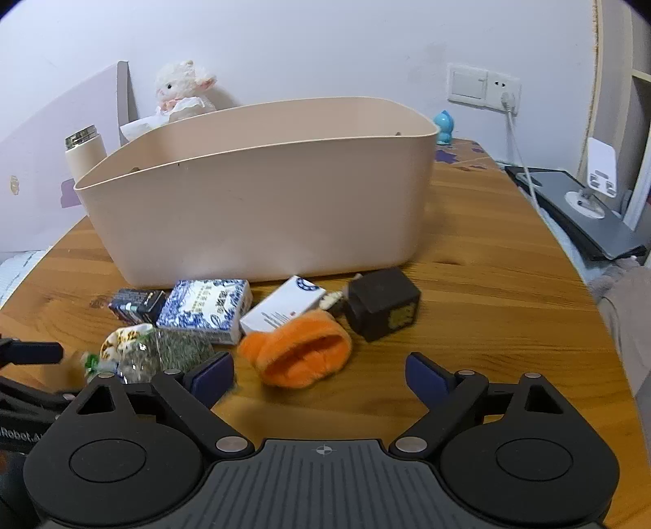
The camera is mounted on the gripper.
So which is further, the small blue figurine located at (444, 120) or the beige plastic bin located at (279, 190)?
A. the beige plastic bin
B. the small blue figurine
B. the small blue figurine
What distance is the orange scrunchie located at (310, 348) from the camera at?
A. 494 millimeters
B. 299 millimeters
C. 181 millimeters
C. 181 millimeters
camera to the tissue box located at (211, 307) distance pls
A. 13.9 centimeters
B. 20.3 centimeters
B. 20.3 centimeters
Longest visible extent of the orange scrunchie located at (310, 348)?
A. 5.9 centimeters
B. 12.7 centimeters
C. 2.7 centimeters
A. 5.9 centimeters
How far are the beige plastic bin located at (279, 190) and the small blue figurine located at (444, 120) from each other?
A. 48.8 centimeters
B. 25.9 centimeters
A. 48.8 centimeters
